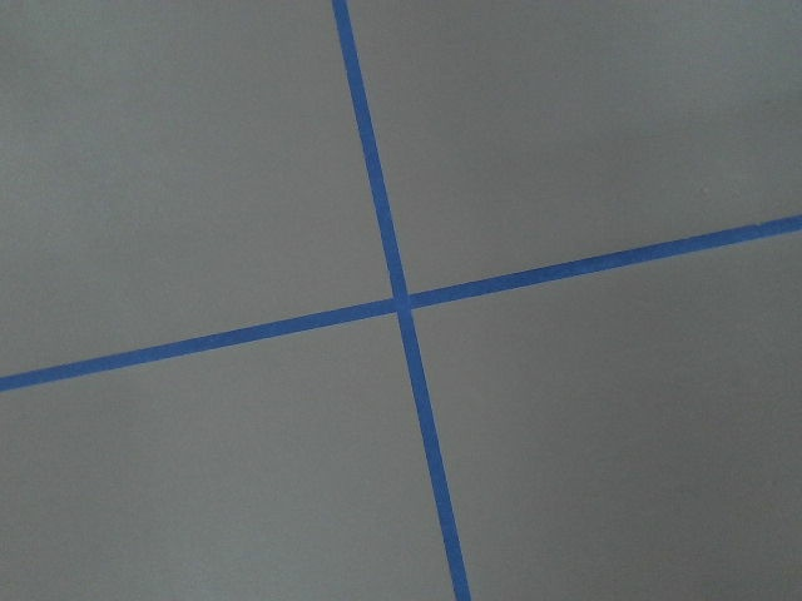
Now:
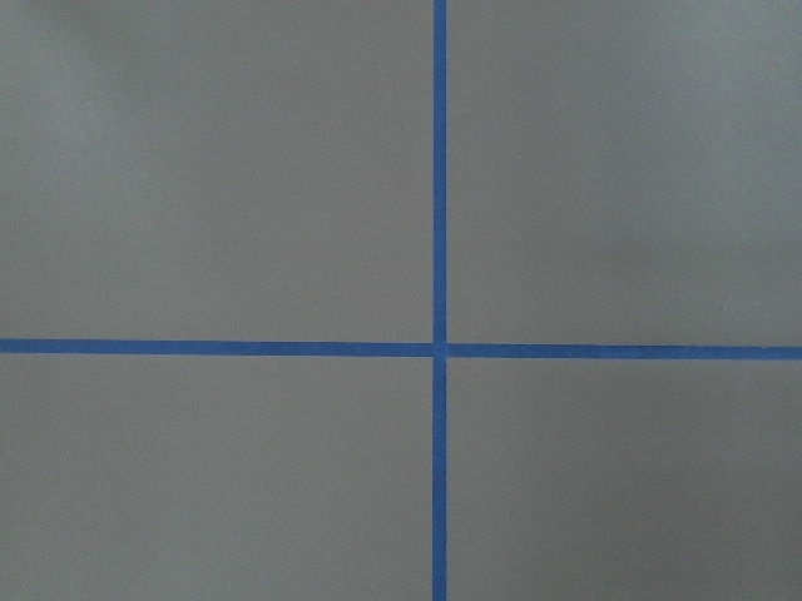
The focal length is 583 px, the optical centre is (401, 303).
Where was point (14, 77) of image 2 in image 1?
out of view
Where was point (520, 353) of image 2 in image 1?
[488, 289]
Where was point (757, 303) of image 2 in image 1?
[744, 176]
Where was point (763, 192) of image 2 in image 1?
[730, 47]
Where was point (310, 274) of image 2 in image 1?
[251, 254]
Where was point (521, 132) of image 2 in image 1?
[443, 46]
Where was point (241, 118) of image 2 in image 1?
[144, 105]
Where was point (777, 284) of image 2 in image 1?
[764, 150]
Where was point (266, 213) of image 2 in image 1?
[192, 200]
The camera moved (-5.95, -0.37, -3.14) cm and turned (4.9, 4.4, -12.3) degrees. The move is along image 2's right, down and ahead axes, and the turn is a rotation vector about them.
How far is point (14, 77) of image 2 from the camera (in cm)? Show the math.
In image 1: out of view, so can't triangulate
Depth by eye ≈ 43.3 cm
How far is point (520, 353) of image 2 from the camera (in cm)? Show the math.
In image 1: (488, 289)
Lens distortion: small
Corrected for the turn = (488, 289) rotated by (-4.9, -4.4, 12.3) degrees = (439, 352)
Disparity in x = 439 - 520 = -81 px
Pixels from centre = 439 - 401 = 38 px
Depth = (focal length × move right - pixels from centre × move ahead) / disparity = (583 × (-5.95) - 38 × (-3.14)) / (-81) = (-3468.85 - (-119.32)) / (-81) = -3349.53 / (-81) = 41.4 cm
